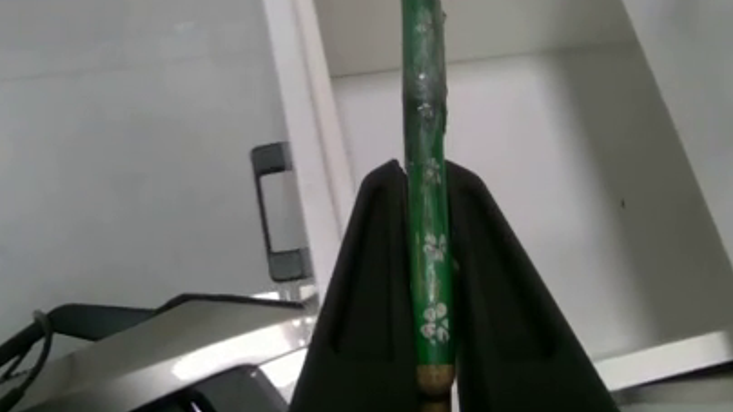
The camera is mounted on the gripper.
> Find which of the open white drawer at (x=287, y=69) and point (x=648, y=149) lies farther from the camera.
point (x=648, y=149)
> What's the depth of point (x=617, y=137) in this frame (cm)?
50.8 cm
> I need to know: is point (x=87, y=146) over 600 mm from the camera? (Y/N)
Y
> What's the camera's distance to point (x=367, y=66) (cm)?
52.0 cm
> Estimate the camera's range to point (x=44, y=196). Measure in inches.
33.9 in
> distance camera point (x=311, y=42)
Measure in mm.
332 mm
